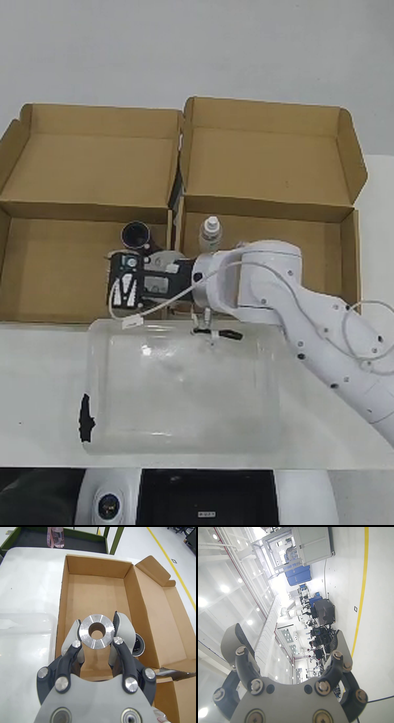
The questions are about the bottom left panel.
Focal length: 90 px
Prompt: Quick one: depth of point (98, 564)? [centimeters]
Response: 28.5

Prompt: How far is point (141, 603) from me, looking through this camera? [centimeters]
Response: 25.1

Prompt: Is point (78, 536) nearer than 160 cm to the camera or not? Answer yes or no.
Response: yes

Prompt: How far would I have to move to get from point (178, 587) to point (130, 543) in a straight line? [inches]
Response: 46.9

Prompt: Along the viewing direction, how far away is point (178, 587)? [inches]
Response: 54.8

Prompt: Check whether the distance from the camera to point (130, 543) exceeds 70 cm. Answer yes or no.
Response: yes

